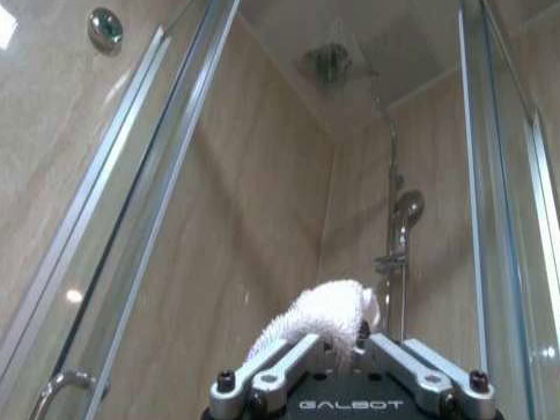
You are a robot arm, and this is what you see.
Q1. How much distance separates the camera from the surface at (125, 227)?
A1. It's about 22 in away.

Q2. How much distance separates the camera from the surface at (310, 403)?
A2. It's about 5 in away.

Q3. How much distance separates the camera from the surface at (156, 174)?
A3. It's about 24 in away.

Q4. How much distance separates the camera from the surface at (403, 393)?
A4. It's about 6 in away.

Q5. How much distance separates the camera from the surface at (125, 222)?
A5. It's about 23 in away.

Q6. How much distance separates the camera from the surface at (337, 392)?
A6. It's about 6 in away.

